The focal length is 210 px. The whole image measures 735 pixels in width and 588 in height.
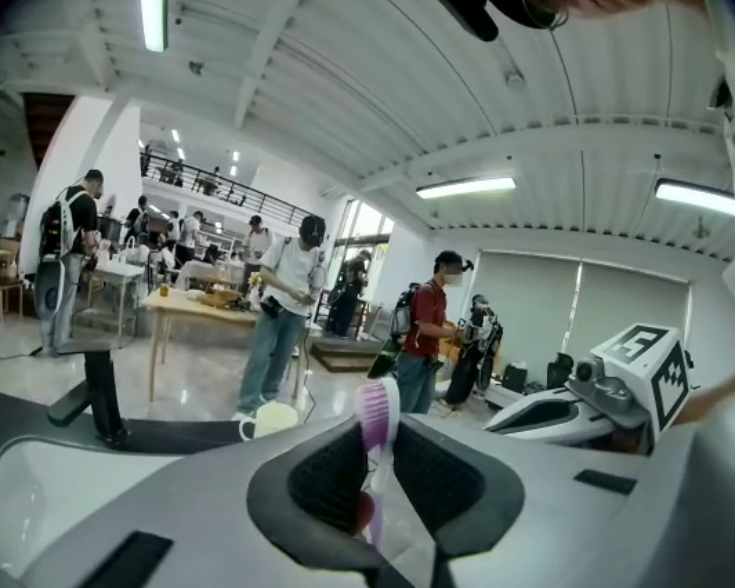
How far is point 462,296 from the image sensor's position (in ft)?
12.11

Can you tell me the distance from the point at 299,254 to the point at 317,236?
0.23 meters

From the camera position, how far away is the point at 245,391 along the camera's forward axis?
1325mm

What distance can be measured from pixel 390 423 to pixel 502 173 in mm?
2886

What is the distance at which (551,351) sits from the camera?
2.47m

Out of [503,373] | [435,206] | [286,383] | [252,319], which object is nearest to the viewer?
[252,319]

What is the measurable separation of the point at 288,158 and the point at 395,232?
3223 millimetres

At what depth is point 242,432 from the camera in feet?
1.11

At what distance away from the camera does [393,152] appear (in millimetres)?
2367

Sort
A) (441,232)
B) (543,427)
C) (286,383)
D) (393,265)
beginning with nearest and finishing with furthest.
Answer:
(543,427), (286,383), (441,232), (393,265)

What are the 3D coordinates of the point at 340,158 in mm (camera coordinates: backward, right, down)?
(-2763, -398, -1964)

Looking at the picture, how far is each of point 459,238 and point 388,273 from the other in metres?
1.85

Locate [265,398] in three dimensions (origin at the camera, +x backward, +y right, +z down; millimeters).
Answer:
(-1601, -901, 896)

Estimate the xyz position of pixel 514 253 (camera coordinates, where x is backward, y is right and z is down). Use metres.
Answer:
(-3.185, 2.565, -0.766)

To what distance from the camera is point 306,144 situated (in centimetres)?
253.9

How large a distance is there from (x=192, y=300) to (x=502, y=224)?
4.28 meters

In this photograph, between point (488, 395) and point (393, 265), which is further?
point (393, 265)

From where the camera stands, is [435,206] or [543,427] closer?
[543,427]

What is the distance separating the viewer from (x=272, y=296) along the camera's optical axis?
1459mm

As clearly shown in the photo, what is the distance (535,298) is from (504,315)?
58.2 centimetres

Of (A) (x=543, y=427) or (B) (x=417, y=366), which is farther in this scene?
(B) (x=417, y=366)

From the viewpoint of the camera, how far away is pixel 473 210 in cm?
312.0

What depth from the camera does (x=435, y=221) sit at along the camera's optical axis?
4005mm
